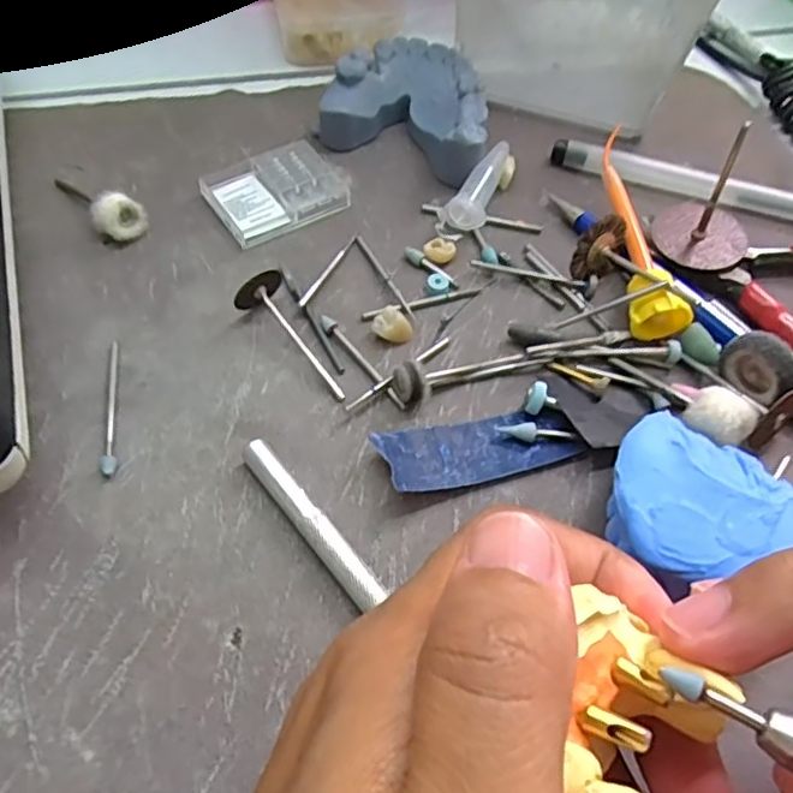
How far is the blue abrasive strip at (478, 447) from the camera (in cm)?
20.1
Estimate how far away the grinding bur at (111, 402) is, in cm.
20.3
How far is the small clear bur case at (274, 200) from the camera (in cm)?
25.5
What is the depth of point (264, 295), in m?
0.207
